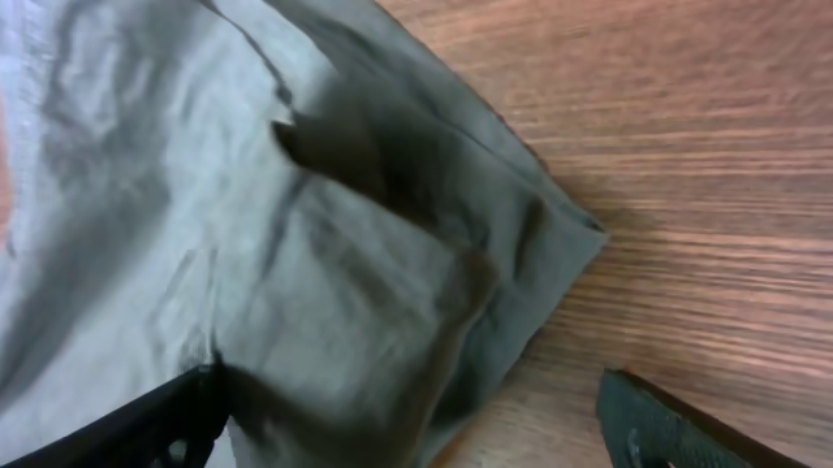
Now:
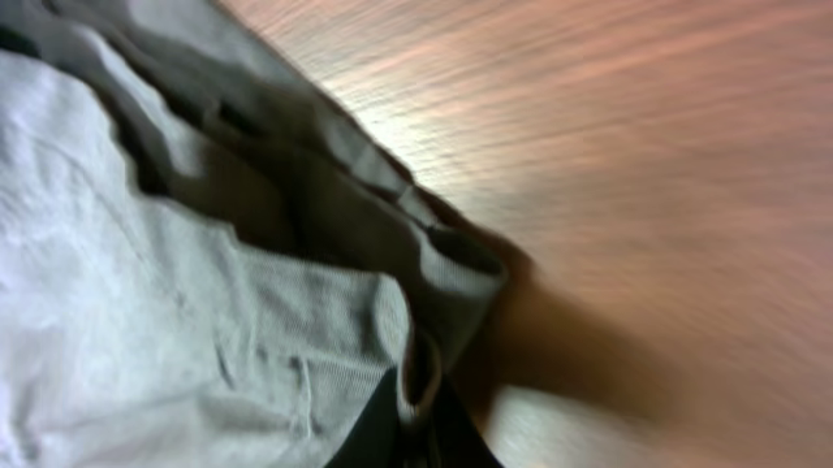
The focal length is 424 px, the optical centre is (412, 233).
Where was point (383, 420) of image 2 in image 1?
on the gripper
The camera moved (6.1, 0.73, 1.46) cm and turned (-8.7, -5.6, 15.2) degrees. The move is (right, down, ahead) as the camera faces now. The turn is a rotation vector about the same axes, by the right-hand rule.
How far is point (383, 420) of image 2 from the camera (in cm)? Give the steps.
Match in image 1: it moves with the camera, so can't triangulate
Estimated depth ≈ 6.7 cm
